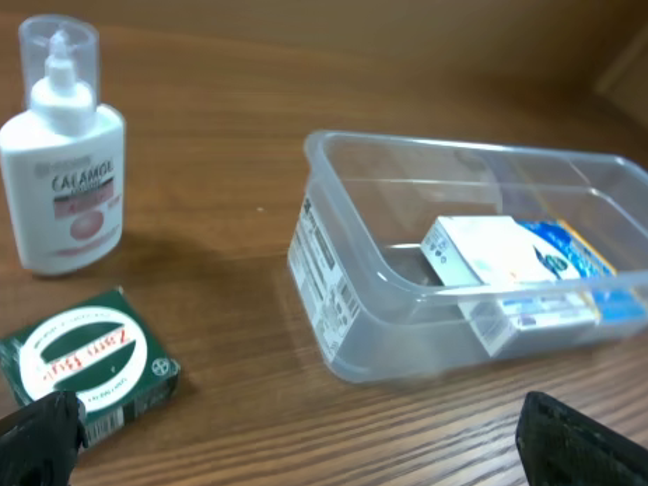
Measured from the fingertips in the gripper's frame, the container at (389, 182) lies 62 millimeters to the right, 25 millimeters down and 242 millimeters forward.
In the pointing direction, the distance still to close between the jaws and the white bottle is 143 millimeters.
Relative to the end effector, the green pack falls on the left.
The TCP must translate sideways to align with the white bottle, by 114 millimeters to the left.
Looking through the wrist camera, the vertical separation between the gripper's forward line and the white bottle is 26 millimeters up.
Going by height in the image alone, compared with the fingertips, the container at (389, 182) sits higher.
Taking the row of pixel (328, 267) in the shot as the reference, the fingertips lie below it.
